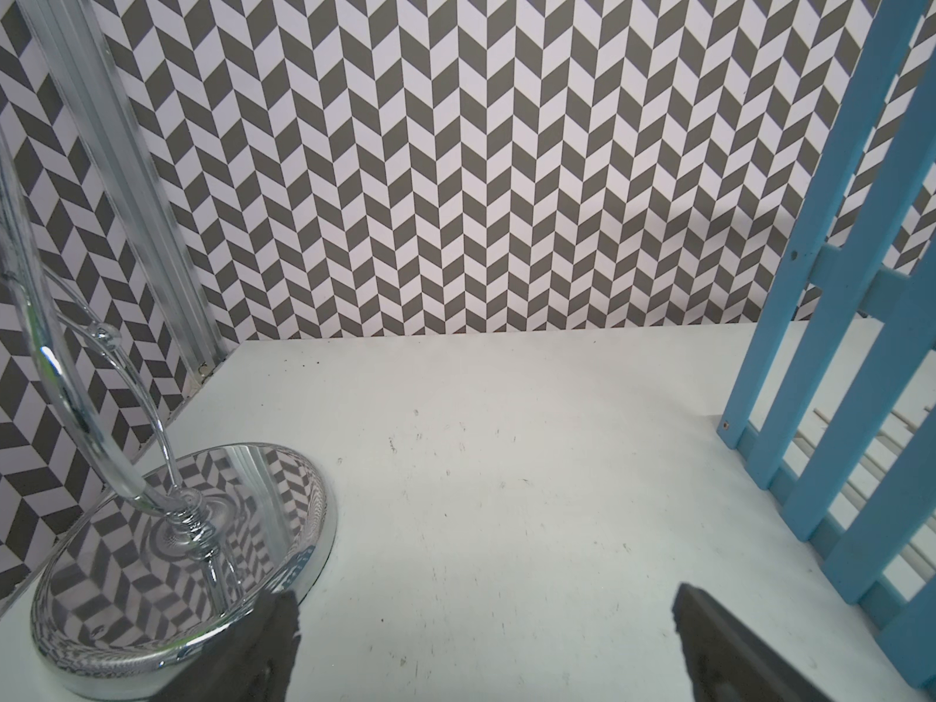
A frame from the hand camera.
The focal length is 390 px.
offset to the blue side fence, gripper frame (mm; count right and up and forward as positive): [+203, +39, +155]
